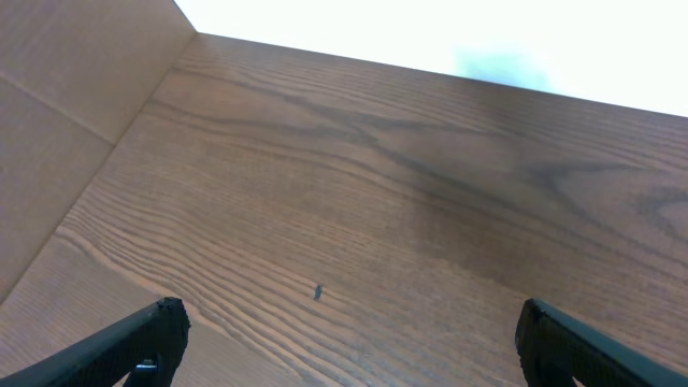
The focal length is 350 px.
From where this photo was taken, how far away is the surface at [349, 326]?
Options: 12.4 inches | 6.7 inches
12.4 inches

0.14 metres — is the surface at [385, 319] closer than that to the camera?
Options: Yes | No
No

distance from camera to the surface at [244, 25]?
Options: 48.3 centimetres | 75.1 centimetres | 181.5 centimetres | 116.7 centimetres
48.3 centimetres

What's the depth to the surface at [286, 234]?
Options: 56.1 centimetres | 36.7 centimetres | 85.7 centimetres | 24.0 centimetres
36.7 centimetres

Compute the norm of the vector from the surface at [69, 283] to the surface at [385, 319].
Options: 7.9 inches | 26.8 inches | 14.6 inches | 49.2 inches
14.6 inches

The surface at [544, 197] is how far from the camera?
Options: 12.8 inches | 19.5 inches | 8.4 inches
12.8 inches

